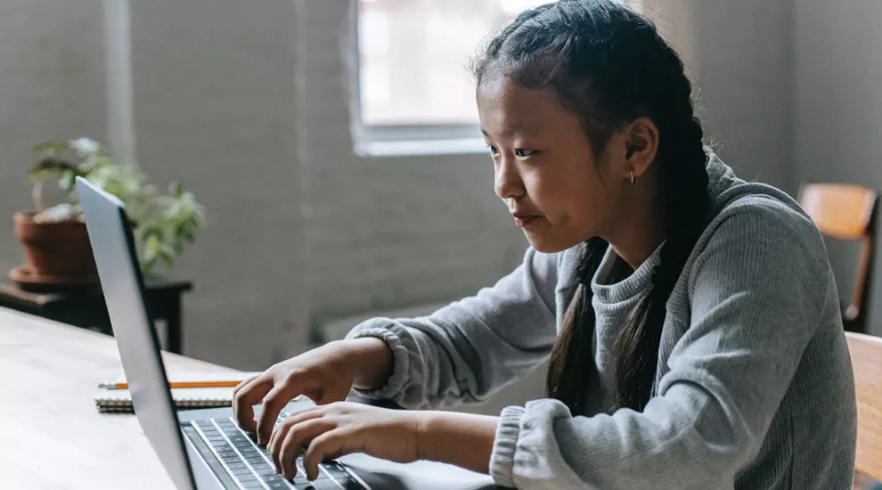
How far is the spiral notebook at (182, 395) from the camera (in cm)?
109.3
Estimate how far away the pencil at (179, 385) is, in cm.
112.2
